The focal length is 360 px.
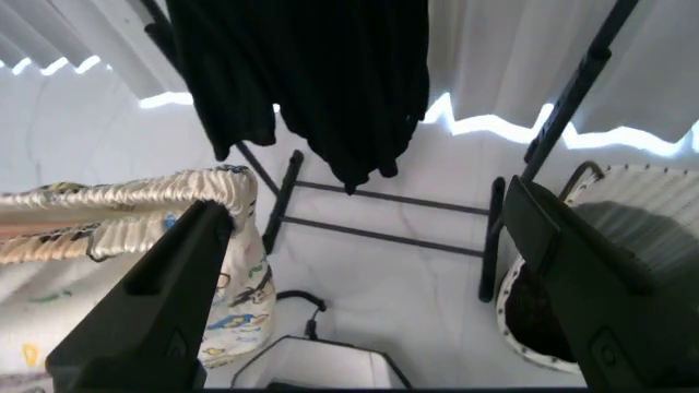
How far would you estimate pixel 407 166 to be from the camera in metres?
1.266

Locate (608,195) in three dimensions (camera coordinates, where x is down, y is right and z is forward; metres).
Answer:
(0.001, 0.577, 0.769)

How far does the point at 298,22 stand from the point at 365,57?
0.133 meters

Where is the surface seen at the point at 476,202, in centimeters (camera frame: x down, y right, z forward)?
(2.3, 43.2, 117.9)

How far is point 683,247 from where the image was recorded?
0.787 metres

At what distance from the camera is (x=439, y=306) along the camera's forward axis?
3.488 ft

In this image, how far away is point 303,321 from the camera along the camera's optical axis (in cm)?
110.0

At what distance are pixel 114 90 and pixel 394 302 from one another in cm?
156.4

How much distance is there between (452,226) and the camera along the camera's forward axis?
1.160 meters

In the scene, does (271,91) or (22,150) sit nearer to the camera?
(271,91)

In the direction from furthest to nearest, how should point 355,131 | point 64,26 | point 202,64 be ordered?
1. point 64,26
2. point 355,131
3. point 202,64

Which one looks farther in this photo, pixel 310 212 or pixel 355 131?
pixel 310 212

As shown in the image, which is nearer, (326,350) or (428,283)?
(326,350)

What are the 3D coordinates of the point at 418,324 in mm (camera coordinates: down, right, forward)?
(387, 213, 1050)

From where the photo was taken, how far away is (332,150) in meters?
0.685

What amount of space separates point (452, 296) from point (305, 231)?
1.720ft

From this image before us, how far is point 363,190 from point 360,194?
18 millimetres

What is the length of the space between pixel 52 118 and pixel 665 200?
7.404 ft

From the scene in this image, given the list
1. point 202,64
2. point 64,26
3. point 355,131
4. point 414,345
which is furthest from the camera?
point 64,26

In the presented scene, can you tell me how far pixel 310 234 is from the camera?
121.8 centimetres

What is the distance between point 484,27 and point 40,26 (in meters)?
1.824

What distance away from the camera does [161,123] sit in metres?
1.497

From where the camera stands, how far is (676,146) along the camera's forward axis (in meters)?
1.144
